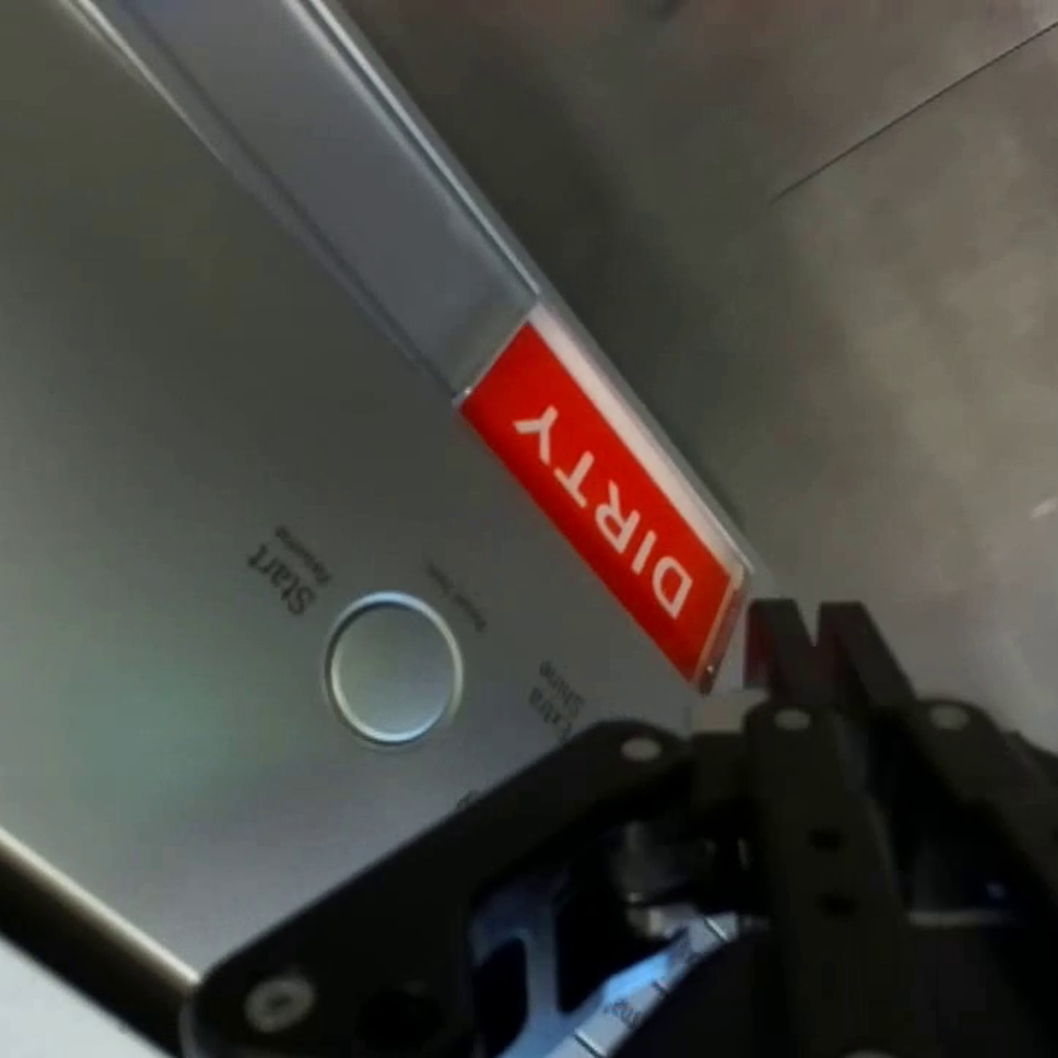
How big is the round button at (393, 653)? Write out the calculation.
Actual span ≈ 2.2 cm
Opposite edges: (393, 592), (393, 745)
Span in the image = 745 − 592 = 153 px
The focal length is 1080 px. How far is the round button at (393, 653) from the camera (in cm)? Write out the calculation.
Distance = focal length × actual span ÷ span in the image = 1080 × 2.2 ÷ 153 = 15.5 cm
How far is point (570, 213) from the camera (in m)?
0.830
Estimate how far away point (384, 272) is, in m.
0.183
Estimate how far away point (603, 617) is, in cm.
19.2
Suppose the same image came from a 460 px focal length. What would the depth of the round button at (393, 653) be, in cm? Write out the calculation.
Distance = focal length × actual span ÷ span in the image = 460 × 2.2 ÷ 153 = 6.6 cm
